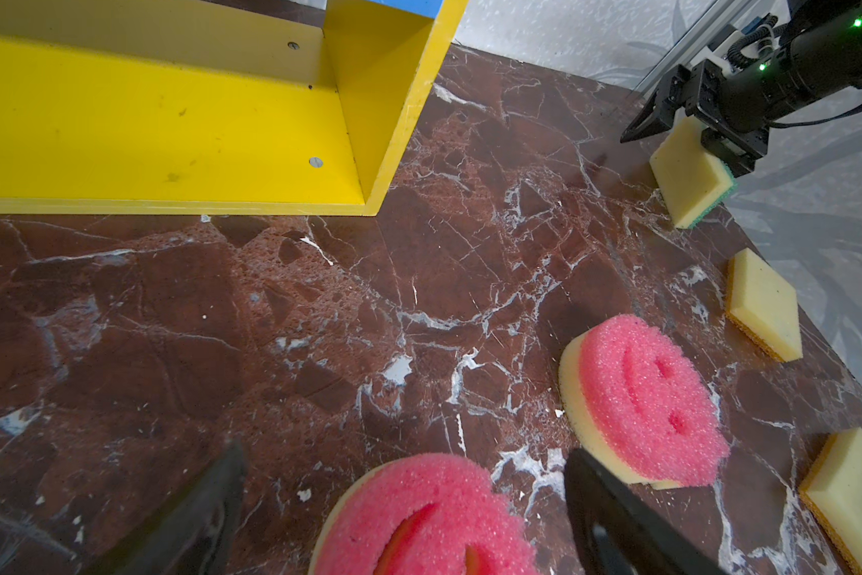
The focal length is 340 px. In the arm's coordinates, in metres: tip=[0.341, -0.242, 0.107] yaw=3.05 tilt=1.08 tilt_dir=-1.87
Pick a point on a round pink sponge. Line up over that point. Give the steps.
Round pink sponge: pixel (651, 408)
Spot straight below the gripper: (331, 492)
Gap right in the image: about 0.192 m
Gap up in the image: about 0.043 m
Image right, in the arm's axes = (cos(yaw), sin(yaw)) = (cos(3.05), sin(3.05)) = (-0.996, 0.091)
Image up, in the arm's axes = (-sin(yaw), cos(yaw)) = (-0.091, -0.996)
Move = gap right * image right + gap up * image up = 0.192 * (-0.996, 0.091) + 0.043 * (-0.091, -0.996) = (-0.195, -0.025) m
New position = tip + move = (0.341, -0.242) + (-0.195, -0.025) = (0.146, -0.267) m
Length of the move = sqrt((-0.195)^2 + (-0.025)^2) = 0.197 m
Lined up before moving (within 0.02 m)? 0.197 >= 0.02, so no
